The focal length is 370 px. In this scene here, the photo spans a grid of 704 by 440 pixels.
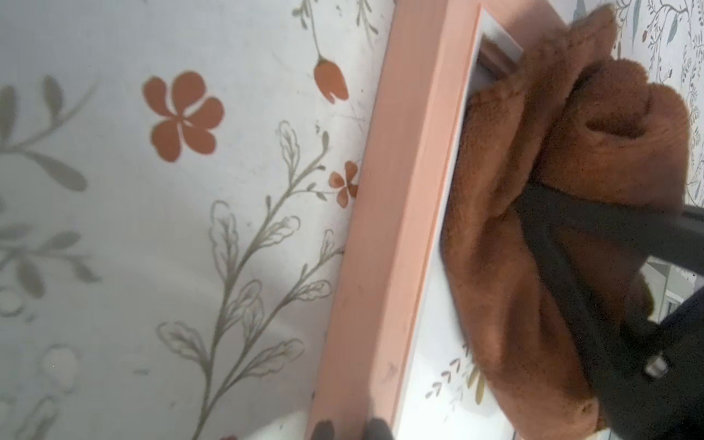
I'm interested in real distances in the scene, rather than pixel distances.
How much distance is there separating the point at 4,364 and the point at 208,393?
37 millimetres

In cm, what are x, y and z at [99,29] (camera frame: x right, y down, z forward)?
(-4.5, -3.2, 6.8)

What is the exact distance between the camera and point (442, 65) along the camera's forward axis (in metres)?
0.098

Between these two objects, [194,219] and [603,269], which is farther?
[603,269]

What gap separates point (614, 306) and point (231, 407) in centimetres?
11.5

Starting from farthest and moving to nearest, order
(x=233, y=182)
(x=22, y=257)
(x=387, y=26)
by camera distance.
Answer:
(x=387, y=26)
(x=233, y=182)
(x=22, y=257)

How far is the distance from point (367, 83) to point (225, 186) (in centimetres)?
5.0

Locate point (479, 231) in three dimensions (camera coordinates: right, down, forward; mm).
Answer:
(43, 4, 124)

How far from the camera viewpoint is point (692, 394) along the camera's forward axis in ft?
0.301

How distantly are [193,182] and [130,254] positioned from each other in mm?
18

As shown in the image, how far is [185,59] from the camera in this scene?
0.078 metres

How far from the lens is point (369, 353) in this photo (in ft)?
0.298

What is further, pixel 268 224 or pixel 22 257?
pixel 268 224

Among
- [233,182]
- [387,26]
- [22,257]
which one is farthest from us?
[387,26]

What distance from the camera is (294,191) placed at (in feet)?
0.313

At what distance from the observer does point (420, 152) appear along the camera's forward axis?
95 millimetres

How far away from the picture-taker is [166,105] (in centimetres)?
7.6

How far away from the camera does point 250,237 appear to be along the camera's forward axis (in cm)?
8.9

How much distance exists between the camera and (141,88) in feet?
0.239

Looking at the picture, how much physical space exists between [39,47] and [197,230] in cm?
3.9

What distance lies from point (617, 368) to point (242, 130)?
122 millimetres

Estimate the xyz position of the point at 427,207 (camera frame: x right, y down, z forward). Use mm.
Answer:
(20, -3, 98)

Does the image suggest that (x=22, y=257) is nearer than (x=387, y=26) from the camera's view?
Yes
